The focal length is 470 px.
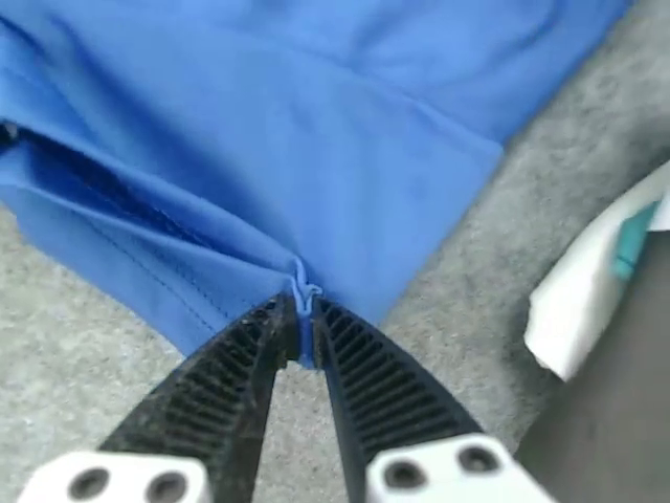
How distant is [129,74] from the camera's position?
0.411 ft

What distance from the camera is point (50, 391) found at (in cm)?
14.9

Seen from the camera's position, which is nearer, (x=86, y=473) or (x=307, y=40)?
(x=86, y=473)

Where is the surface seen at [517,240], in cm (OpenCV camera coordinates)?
(5.8, -0.4, 15.7)

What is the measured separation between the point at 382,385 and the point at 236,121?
8.2 cm

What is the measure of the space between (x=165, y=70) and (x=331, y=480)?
14.4 cm

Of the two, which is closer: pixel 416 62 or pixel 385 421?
pixel 385 421

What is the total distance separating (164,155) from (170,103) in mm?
14

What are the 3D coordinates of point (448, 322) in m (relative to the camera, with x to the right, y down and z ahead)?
(0.036, 0.024, 0.160)

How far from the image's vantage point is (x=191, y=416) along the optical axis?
8.9 centimetres

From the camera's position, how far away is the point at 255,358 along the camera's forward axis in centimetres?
10.6

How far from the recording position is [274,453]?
16.5 cm

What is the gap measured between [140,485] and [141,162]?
0.09 m

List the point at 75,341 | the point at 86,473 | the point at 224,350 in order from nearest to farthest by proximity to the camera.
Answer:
the point at 86,473
the point at 224,350
the point at 75,341

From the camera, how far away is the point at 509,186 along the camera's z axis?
0.15m

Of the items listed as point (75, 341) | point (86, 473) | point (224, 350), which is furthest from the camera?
point (75, 341)

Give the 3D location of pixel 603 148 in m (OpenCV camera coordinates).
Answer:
(0.084, -0.033, 0.153)

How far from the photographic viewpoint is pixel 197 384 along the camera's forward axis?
9.6cm

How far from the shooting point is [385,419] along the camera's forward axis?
0.09 meters

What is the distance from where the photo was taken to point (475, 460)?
0.08 m

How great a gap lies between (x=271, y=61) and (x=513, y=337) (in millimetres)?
119

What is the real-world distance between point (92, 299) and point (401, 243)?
0.312 feet

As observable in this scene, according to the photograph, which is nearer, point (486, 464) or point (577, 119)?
point (486, 464)
